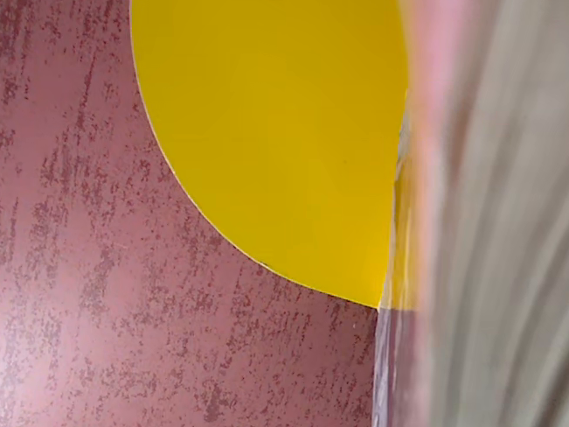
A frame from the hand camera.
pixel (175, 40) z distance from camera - 25.4 centimetres
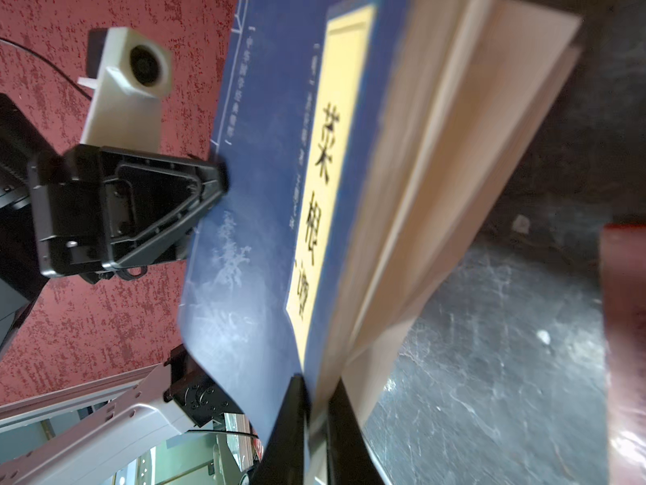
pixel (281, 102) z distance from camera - 12.1 centimetres
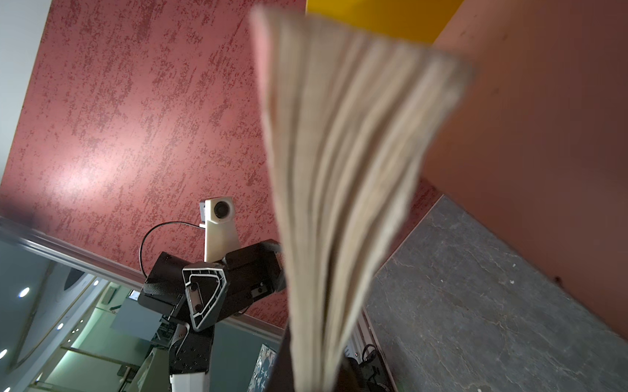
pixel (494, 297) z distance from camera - 48.8 centimetres
